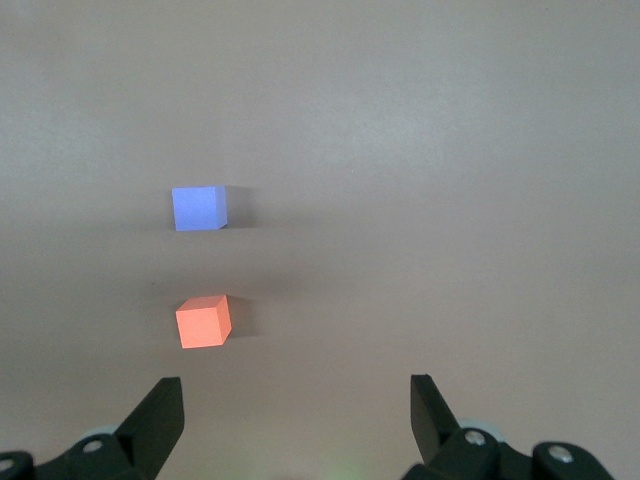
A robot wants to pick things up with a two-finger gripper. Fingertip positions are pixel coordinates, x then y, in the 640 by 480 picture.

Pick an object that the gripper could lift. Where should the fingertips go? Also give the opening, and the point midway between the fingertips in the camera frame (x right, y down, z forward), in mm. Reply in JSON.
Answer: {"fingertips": [[196, 235], [208, 176]], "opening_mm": 90, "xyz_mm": [-177, -52, 570]}

